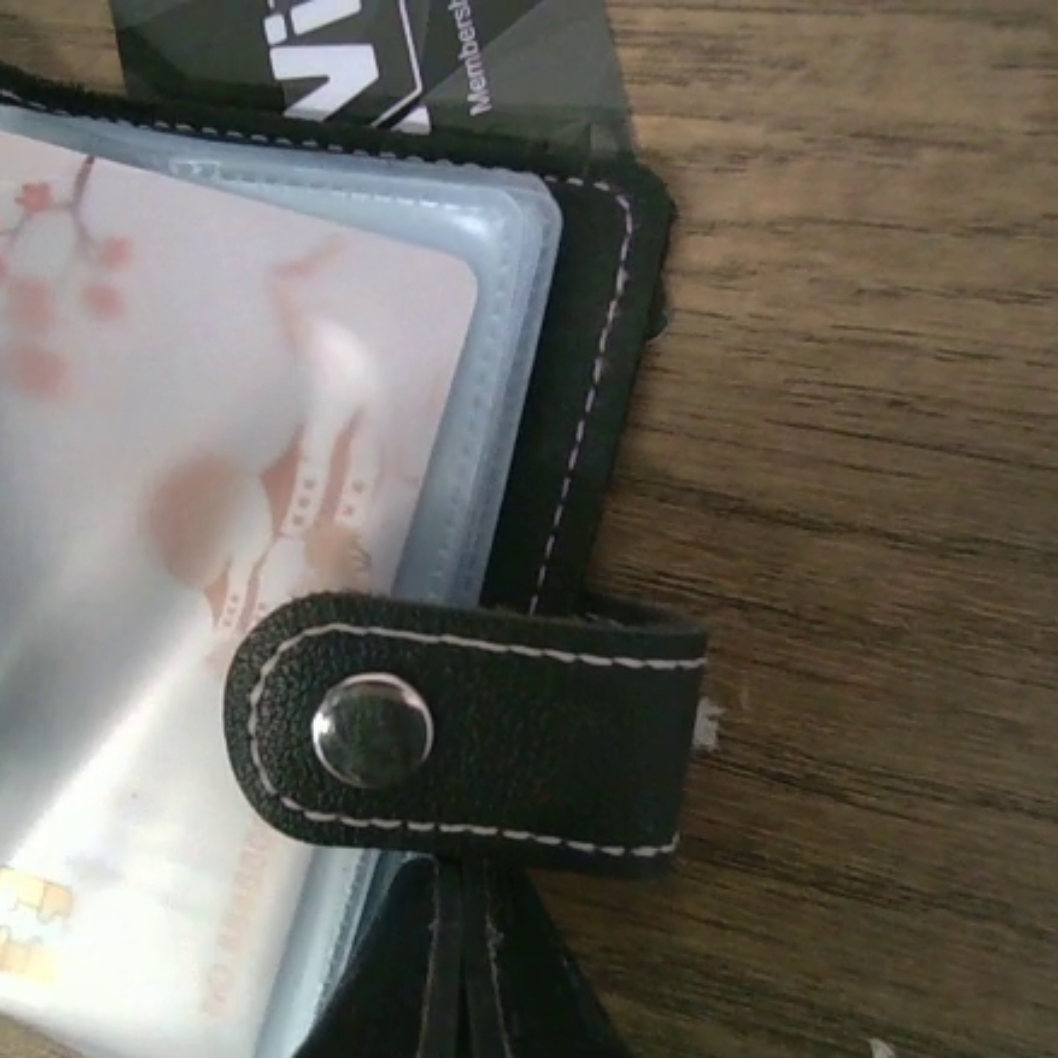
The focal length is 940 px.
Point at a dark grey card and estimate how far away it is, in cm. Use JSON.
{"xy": [379, 59], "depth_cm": 10.1}
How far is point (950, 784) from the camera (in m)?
0.09
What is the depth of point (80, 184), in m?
0.10
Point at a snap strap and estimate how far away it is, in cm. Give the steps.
Location: (471, 721)
Edges: (225, 707), (689, 740)
Size in pixels = sqrt((689 - 225)**2 + (740 - 707)**2) = 465 px
Real size ~ 3.8 cm
Distance from the camera = focal length * real size / size in pixels = 940 * 3.8 / 465 = 7.7 cm
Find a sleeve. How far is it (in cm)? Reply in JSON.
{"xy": [157, 435], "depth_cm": 9.3}
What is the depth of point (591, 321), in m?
0.09
